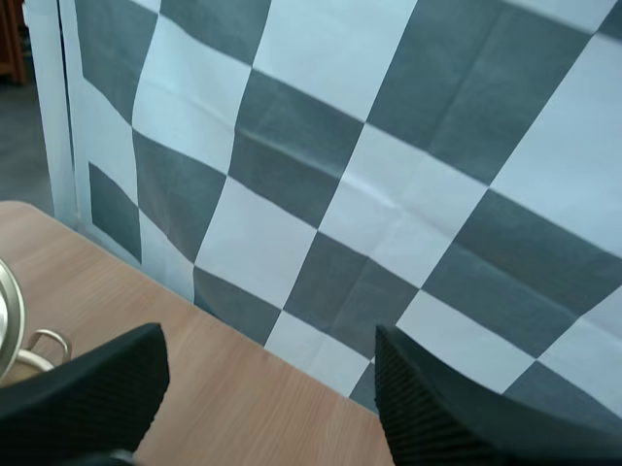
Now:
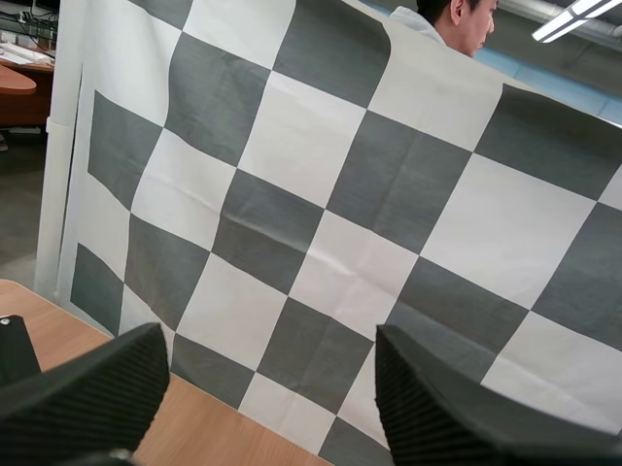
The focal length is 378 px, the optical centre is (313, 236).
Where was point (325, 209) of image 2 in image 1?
[365, 123]
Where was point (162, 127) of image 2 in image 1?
[157, 14]
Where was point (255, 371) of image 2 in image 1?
[281, 309]
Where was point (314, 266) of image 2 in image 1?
[349, 196]
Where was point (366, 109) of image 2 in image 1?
out of view
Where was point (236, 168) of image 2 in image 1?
[251, 68]
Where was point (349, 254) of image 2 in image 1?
[394, 183]
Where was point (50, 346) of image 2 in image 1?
[68, 273]
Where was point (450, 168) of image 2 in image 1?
[552, 61]
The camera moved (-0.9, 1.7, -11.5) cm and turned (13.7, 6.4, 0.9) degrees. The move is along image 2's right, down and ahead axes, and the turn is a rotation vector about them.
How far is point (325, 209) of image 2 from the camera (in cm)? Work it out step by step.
Same point in image 1: (365, 123)
Lens distortion: small
Corrected for the turn = (365, 123) rotated by (-13.7, -6.4, -0.9) degrees = (320, 217)
Disparity in y = 217 - 209 = 8 px, too small to triangulate
Depth ≈ 57.7 cm
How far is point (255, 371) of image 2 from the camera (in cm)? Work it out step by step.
Same point in image 1: (281, 309)
Lens distortion: small
Corrected for the turn = (281, 309) rotated by (-13.7, -6.4, -0.9) degrees = (235, 412)
Disparity in y = 412 - 371 = 41 px
Pixels from centre = 412 - 236 = 176 px
Depth = (focal length · move down - pixels from centre · move ahead) / disparity = (378 · 1.7 - 176 · (-11.5)) / 41 = (642.6 - (-2024)) / 41 = 2666.6 / 41 = 65.0 cm
